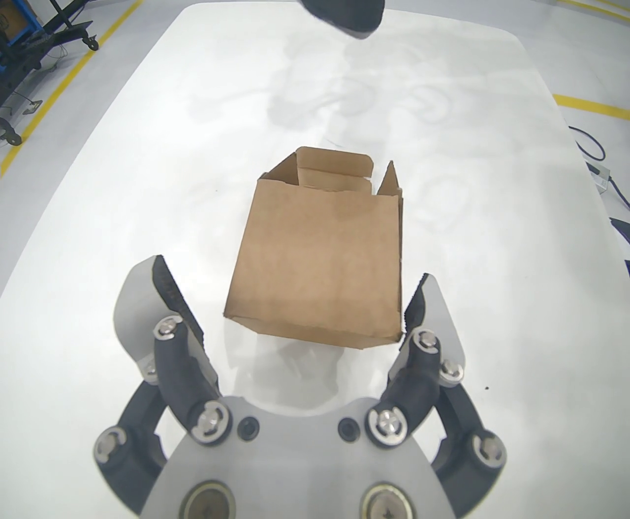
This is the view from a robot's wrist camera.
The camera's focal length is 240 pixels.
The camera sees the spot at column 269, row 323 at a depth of 10.5cm.
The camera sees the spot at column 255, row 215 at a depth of 12.8cm.
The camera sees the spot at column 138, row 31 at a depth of 160.5cm.
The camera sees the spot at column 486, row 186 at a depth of 23.0cm.
